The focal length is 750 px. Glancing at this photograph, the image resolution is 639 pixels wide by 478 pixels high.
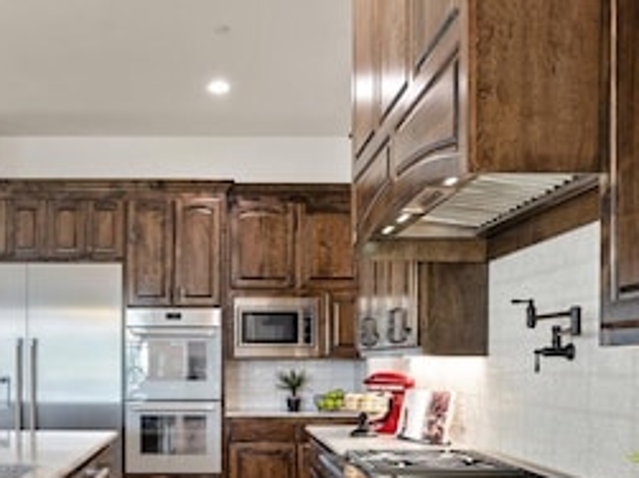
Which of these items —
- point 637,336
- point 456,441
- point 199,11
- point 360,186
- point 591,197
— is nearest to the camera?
point 637,336

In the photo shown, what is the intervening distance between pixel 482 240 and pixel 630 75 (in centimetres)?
162

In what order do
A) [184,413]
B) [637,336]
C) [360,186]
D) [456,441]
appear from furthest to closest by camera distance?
[184,413] → [456,441] → [360,186] → [637,336]

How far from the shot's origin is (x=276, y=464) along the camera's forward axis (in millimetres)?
5667

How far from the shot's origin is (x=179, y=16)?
172 inches

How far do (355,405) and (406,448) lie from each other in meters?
1.21

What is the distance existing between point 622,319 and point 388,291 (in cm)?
240

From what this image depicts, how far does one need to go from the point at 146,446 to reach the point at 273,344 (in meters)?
1.30

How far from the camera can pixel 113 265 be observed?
566 cm

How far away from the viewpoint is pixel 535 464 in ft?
9.28

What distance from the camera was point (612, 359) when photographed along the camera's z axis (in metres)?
2.38

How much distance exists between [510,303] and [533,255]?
0.96 feet

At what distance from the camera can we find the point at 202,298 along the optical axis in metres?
5.80

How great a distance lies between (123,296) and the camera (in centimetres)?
565

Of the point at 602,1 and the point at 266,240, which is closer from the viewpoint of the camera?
the point at 602,1

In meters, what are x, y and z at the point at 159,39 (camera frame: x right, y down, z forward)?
(-0.98, -1.17, 4.63)

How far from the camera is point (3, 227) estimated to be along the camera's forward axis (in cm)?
559

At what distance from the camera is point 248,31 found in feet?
15.1

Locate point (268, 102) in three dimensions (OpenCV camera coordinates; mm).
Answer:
(-408, -973, 5744)

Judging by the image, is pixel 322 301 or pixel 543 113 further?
pixel 322 301

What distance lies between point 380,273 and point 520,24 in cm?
247

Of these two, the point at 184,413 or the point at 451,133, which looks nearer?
the point at 451,133

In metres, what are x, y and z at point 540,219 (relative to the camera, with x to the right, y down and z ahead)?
(0.76, -0.05, 2.83)
